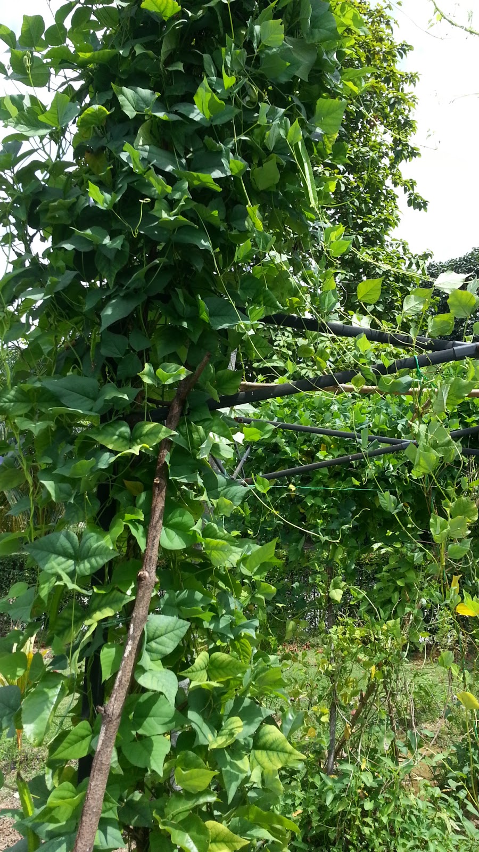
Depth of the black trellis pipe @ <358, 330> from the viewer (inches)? 71.1 inches
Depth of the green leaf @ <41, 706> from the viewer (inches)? 51.1 inches
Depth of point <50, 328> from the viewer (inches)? 61.0 inches
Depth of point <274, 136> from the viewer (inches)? 58.0 inches
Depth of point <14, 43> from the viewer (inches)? 59.4 inches
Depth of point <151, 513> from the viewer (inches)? 55.9 inches
